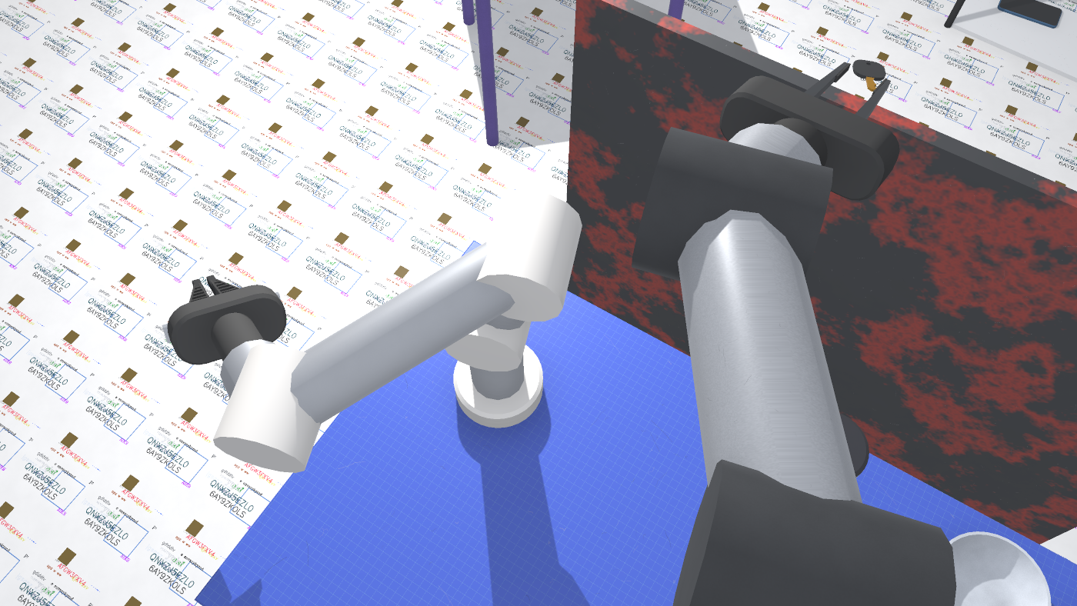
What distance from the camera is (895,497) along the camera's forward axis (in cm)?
94.7

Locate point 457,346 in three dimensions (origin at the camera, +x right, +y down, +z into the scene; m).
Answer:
(-0.076, 0.041, 0.831)

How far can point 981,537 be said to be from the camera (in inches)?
35.54

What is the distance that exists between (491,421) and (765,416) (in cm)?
53.5

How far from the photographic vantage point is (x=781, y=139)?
613mm

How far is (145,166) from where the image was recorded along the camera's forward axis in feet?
6.454

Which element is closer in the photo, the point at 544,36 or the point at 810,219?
the point at 810,219

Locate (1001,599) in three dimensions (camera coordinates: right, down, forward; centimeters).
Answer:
(46.6, 29.9, 89.3)

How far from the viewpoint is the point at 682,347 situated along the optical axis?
5.177ft

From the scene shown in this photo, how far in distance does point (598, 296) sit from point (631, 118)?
1.642 ft

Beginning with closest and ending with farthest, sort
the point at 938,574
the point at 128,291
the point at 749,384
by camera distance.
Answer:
the point at 938,574
the point at 749,384
the point at 128,291

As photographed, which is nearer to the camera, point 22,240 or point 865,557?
point 865,557

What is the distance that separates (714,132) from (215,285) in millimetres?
611

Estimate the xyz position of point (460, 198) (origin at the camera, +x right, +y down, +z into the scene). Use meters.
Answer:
(-0.170, -0.228, 1.927)

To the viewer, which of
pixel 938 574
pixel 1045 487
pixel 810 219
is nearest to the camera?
pixel 938 574

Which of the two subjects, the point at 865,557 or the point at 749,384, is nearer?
the point at 865,557

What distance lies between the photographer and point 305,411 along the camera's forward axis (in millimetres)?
708

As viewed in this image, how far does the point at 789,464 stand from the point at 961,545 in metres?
0.579

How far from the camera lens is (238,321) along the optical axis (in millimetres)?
818

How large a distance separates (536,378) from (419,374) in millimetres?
140

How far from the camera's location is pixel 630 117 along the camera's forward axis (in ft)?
3.812

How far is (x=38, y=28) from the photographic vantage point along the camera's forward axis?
7.112ft

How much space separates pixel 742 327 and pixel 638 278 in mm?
977
